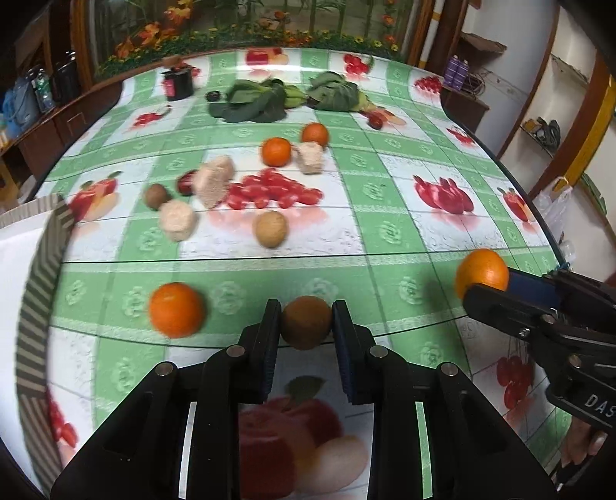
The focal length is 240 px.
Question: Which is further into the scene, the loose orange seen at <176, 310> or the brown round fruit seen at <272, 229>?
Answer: The brown round fruit, I'd say.

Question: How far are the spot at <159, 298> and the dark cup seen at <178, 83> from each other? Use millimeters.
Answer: About 402 millimeters apart.

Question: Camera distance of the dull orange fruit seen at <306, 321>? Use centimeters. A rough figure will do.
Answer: Around 11 centimeters.

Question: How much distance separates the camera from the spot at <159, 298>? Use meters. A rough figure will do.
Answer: Looks like 0.11 meters.

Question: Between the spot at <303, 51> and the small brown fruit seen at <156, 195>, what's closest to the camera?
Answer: The closer one is the small brown fruit seen at <156, 195>.

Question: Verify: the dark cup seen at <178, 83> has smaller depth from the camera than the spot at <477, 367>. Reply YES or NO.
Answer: NO.

